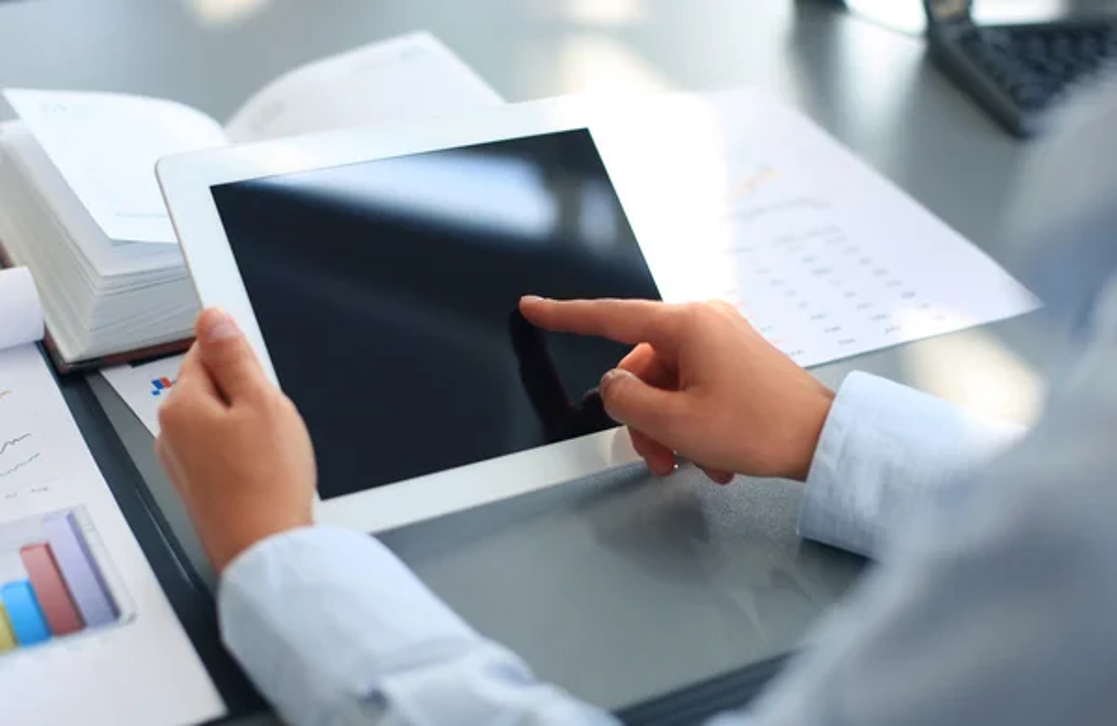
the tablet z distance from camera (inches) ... 39.4
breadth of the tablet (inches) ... 9.2
